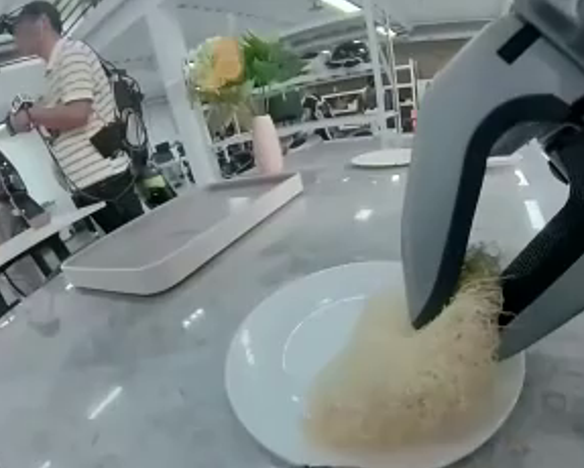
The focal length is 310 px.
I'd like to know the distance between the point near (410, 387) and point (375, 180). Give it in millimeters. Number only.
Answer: 428
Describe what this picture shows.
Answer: A grey gripper holds a pale, stringy, fibrous item over a white plate on a shiny grey table, with a tray, a vase of flowers and a person in a striped shirt in the background.
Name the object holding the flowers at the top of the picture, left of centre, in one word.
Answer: Vase
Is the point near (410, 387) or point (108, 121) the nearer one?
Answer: point near (410, 387)
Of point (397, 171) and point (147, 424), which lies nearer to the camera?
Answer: point (147, 424)
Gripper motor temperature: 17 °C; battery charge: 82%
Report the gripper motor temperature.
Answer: The gripper motor temperature is 17 °C.
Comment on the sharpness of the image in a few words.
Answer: Somewhat soft and blurry
